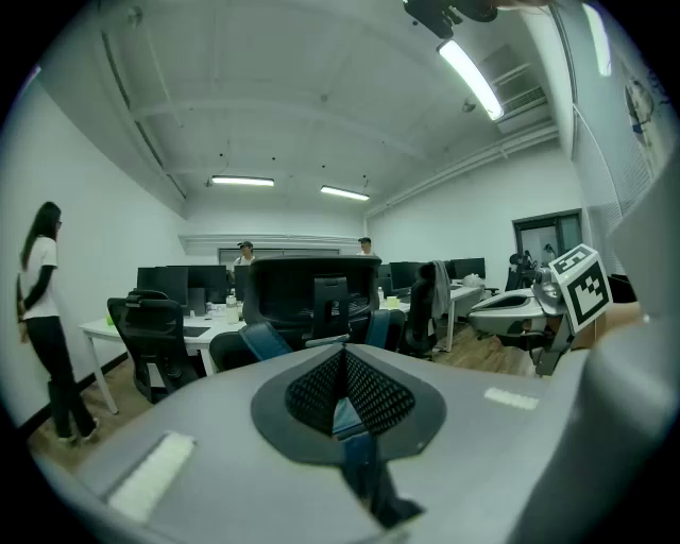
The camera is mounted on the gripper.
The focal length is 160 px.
Which is the more distant of point [260, 235] and point [476, 350]? Point [260, 235].
what is distance of point [272, 133] to the camera 1.98 m.
Point [426, 156]: more than 1.6 m from the lens or not? Yes.
Which sits closer to the camera, point [299, 304] or point [354, 125], in this frame? Point [299, 304].
How far away does point [270, 194] sit from the point where this was shot? 3.52 m.
Could you tell me how far apart point [272, 133] and point [354, 125] really are? 1.30 m.
